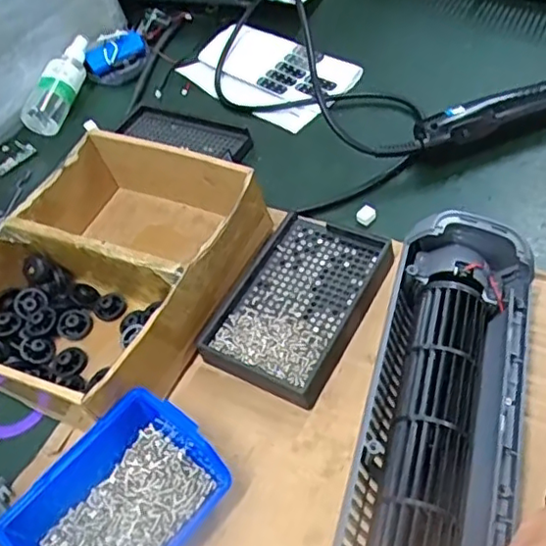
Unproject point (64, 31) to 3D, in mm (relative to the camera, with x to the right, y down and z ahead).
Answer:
(-235, -272, 702)

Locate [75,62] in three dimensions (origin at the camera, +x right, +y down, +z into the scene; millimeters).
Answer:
(-216, -231, 684)

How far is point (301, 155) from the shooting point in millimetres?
588

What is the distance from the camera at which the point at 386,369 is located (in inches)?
14.47

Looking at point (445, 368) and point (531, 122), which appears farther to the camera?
point (531, 122)

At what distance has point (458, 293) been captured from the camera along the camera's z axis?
375mm

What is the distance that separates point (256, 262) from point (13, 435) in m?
0.21

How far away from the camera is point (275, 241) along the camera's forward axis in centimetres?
48.6

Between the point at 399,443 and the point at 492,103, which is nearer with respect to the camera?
the point at 399,443

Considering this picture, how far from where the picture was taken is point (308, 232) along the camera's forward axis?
48.7 centimetres

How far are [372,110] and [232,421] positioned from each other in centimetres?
33.0

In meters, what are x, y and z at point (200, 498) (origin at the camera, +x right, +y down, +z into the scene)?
(-0.042, 0.132, 0.377)

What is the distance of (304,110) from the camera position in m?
0.61

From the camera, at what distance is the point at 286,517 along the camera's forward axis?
1.226 ft

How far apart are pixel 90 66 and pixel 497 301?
0.54 metres

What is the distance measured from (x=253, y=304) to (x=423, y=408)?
16.3 cm

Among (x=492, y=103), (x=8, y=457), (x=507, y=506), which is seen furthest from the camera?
(x=492, y=103)

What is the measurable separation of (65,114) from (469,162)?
0.42 metres

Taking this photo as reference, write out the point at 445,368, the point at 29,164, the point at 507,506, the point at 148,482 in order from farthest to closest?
the point at 29,164, the point at 148,482, the point at 445,368, the point at 507,506

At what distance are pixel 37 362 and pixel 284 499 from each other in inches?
8.29

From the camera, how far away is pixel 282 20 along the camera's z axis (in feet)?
2.27

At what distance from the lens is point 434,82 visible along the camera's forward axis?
764 millimetres

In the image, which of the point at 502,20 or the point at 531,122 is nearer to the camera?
the point at 531,122
